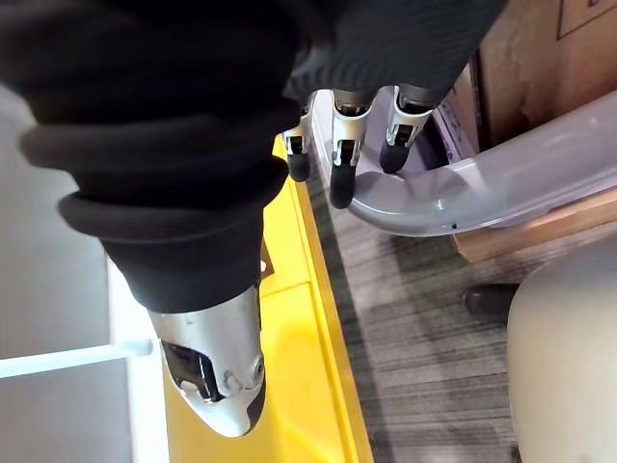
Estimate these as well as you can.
How far from the camera would you say the surface at (412, 190) is? In metres, please. 0.144 metres
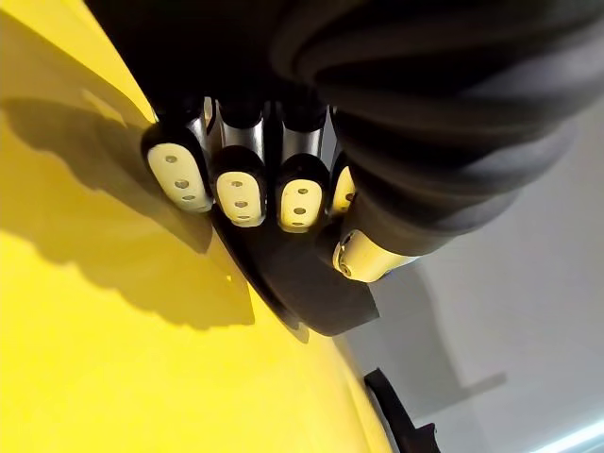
How far from the camera would you say the surface at (14, 103) is? In metres, please. 0.066 metres
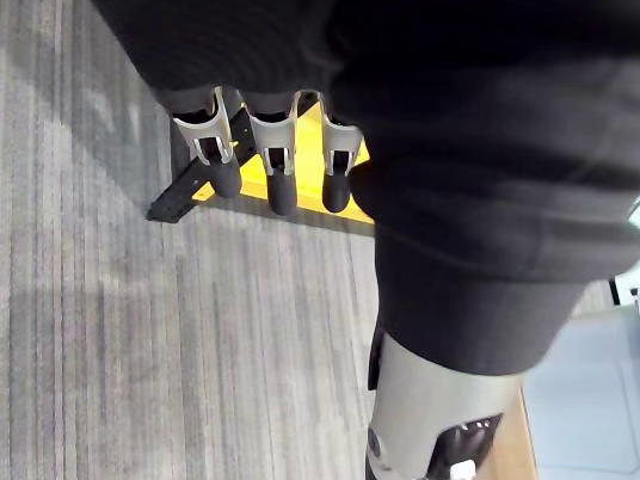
How far from the camera would you say the surface at (467, 90) is? In metres, please. 0.043 metres
